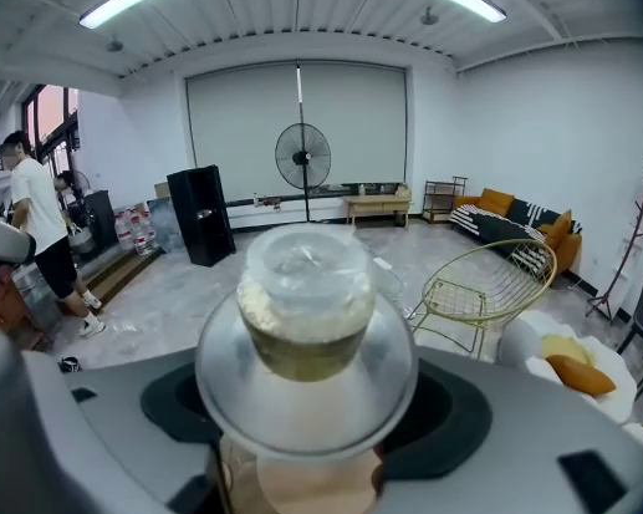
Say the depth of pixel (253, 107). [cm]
Looks like 222.3 cm.
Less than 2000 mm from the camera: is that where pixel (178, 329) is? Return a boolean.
True
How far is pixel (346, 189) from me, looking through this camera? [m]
3.019 m or so.
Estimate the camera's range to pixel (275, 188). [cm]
Around 281.6 cm.
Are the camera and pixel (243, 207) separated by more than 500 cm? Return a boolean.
False
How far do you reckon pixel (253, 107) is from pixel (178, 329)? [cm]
approx 295.8 cm
